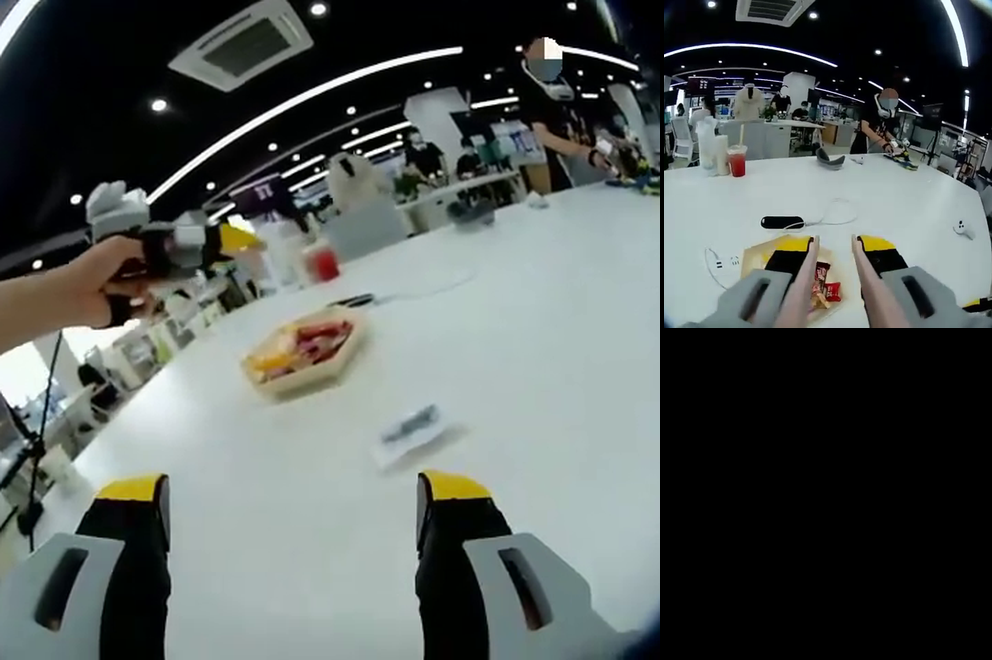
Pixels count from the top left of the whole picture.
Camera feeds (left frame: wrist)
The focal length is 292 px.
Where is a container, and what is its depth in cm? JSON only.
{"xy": [309, 374], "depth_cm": 35.7}
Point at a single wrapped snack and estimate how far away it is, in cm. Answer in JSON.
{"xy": [408, 431], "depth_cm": 21.5}
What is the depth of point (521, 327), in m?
0.25
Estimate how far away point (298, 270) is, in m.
0.94
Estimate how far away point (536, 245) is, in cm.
39.8
